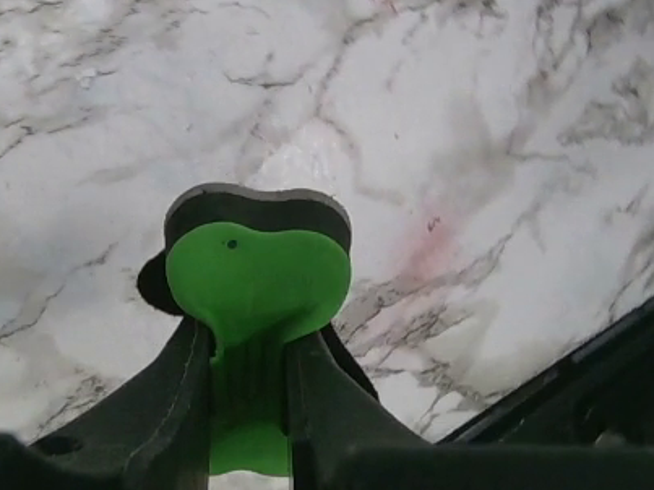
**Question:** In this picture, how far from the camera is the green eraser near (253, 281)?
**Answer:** 11.9 cm

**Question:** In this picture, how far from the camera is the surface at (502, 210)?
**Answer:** 30.3 cm

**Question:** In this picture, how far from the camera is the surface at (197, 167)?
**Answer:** 22.8 cm

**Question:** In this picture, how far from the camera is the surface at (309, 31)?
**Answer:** 23.8 cm

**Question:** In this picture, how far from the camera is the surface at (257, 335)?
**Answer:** 12.2 cm

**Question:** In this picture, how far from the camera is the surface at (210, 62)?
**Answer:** 22.3 cm

